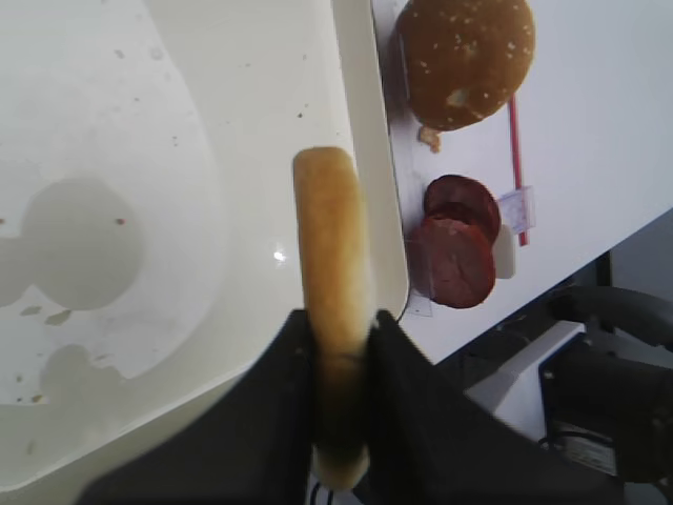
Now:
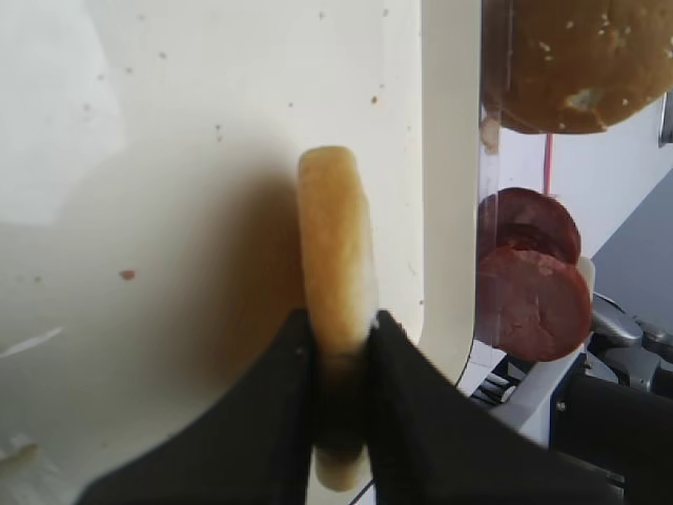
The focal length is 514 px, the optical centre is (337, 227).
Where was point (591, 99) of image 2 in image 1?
[463, 97]
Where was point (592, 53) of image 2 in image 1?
[454, 63]
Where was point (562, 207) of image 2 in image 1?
[479, 184]
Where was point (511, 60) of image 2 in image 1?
[406, 76]
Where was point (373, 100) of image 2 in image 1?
[299, 116]
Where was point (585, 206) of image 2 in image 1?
[583, 200]
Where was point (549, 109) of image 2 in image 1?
[439, 109]
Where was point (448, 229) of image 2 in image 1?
[378, 205]
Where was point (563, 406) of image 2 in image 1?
[550, 375]
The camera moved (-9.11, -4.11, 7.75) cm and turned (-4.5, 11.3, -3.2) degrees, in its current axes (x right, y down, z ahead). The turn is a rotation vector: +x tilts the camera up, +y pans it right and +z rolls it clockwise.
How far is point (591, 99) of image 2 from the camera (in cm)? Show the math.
In image 1: (463, 97)
Lens distortion: small
Without the rotation = (463, 97) rotated by (4.5, -11.3, 3.2) degrees = (369, 62)
Disparity in x = 369 - 591 = -222 px
Pixels from centre = 369 - 337 = 32 px
Depth = (focal length × move right - pixels from centre × move ahead) / disparity = (514 × (-9.11) - 32 × 7.75) / (-222) = (-4682.54 - 248) / (-222) = -4930.54 / (-222) = 22.2 cm
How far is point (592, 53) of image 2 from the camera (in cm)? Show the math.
In image 1: (454, 63)
Lens distortion: small
Without the rotation = (454, 63) rotated by (4.5, -11.3, 3.2) degrees = (362, 26)
Disparity in x = 362 - 592 = -230 px
Pixels from centre = 362 - 337 = 25 px
Depth = (focal length × move right - pixels from centre × move ahead) / disparity = (514 × (-9.11) - 25 × 7.75) / (-230) = (-4682.54 - 193.75) / (-230) = -4876.29 / (-230) = 21.2 cm
